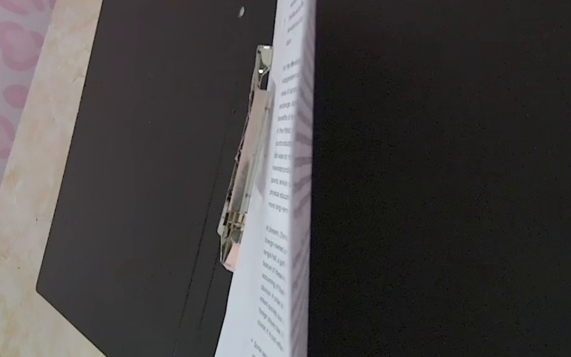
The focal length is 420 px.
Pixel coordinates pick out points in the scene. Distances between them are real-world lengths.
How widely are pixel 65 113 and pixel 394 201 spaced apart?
0.401 metres

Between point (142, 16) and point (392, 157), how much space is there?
288 millimetres

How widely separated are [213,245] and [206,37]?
5.94 inches

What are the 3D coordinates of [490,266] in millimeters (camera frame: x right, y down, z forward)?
(86, 35, 175)

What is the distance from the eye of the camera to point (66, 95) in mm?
468

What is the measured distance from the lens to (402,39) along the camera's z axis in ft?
0.723

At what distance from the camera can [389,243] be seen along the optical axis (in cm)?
20.4

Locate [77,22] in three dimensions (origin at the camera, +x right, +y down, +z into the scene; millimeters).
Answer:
(-240, -167, 483)

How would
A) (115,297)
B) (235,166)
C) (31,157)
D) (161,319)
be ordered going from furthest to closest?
(31,157) → (115,297) → (161,319) → (235,166)

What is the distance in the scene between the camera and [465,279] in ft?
0.591

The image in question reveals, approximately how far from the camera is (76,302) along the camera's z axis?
376mm

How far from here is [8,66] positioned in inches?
23.39

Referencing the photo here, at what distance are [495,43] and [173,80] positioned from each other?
0.788 feet

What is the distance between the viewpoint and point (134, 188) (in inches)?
13.78

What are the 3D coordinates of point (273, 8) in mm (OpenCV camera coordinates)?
(-8, -106, 284)

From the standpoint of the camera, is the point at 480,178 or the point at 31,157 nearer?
the point at 480,178

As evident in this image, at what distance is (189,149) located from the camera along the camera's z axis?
314mm

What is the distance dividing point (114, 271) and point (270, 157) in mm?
194

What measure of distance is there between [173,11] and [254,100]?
0.165 metres

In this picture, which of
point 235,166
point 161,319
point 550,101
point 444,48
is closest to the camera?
point 550,101

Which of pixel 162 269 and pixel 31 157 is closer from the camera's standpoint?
pixel 162 269

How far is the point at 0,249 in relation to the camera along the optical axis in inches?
20.16
